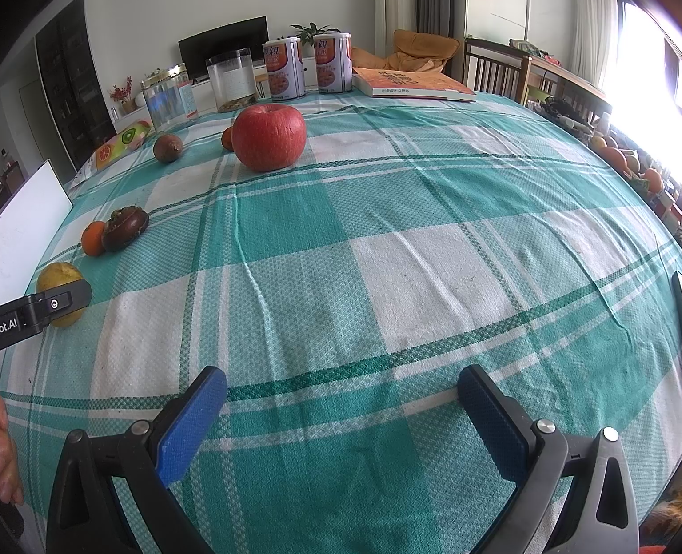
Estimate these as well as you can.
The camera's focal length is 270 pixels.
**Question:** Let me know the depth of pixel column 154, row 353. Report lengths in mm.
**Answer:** Maybe 118 mm.

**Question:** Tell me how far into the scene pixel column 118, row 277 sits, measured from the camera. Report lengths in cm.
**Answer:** It's 16 cm away.

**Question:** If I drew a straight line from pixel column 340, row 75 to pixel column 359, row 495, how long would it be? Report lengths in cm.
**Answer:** Somewhere around 53 cm.

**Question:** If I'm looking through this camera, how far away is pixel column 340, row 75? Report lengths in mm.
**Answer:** 385 mm from the camera.

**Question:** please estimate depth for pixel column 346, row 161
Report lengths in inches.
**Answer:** Pixel column 346, row 161 sits about 9 in away.

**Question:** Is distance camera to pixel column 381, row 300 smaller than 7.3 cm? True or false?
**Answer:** false

